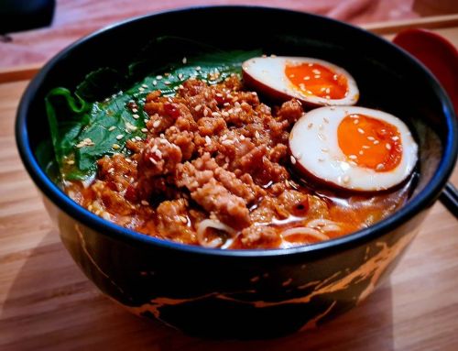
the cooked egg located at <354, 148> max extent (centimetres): 5.1
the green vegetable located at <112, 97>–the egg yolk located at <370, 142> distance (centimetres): 11.7
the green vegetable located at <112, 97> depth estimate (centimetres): 34.8
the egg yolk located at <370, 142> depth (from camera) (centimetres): 31.4
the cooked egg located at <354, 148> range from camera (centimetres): 31.2
